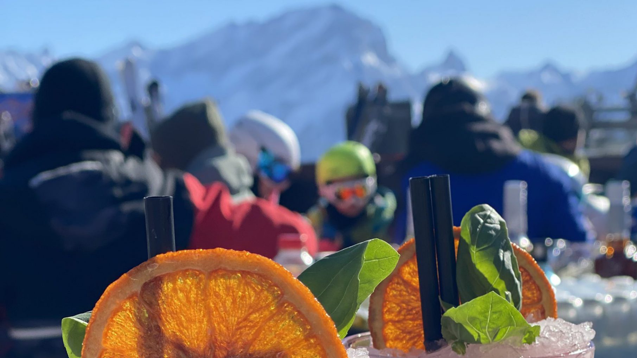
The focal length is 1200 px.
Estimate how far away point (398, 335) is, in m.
0.40
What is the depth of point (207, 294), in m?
0.33
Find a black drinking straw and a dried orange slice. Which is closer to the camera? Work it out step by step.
Black drinking straw: pixel (426, 260), depth ≈ 38.0 cm
Dried orange slice: pixel (212, 344), depth ≈ 33.6 cm
Comparison: 33.6 < 38.0
Closer to the camera: dried orange slice
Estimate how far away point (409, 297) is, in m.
0.40
